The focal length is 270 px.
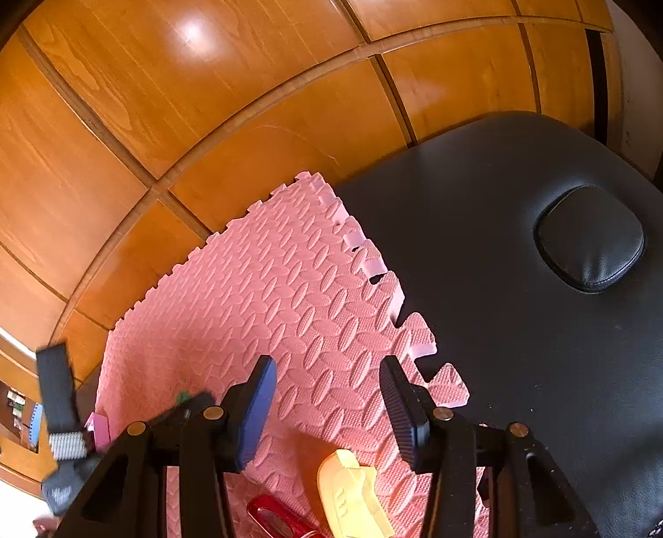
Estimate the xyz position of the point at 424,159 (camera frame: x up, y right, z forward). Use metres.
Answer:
(0.152, 0.128, 0.335)

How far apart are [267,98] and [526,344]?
408mm

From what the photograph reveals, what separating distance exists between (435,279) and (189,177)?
1.201 feet

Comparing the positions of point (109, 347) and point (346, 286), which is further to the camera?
point (109, 347)

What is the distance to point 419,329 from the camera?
177mm

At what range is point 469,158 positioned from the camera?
0.300 metres

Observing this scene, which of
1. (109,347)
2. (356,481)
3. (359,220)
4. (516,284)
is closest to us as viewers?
(356,481)

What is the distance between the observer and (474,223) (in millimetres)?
235

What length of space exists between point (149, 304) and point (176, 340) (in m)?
0.169

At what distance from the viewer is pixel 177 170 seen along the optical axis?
340 millimetres

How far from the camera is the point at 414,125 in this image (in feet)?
1.290

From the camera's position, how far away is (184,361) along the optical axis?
27.1 cm

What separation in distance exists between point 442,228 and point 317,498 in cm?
25.0

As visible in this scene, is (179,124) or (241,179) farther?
(241,179)

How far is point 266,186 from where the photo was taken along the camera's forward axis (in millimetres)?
407

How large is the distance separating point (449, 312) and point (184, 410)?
227 millimetres

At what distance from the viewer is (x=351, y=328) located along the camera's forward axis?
20.2 centimetres

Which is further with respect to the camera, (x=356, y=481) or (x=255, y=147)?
(x=255, y=147)

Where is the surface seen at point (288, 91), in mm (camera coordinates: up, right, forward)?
(254, -59, 319)

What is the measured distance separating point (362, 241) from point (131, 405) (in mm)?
385

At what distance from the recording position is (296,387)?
0.626 feet

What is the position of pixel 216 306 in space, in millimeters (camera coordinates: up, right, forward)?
(-44, -137, 299)

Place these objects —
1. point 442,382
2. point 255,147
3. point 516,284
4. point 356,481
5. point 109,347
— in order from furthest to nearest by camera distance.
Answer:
point 109,347, point 255,147, point 516,284, point 442,382, point 356,481
